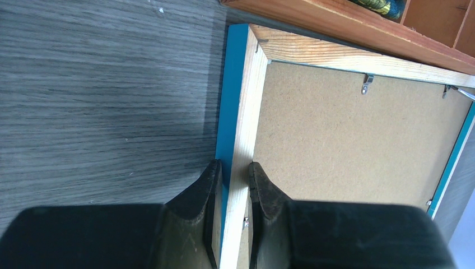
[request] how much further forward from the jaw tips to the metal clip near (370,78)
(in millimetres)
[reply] 80 millimetres
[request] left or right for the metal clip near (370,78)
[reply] Right
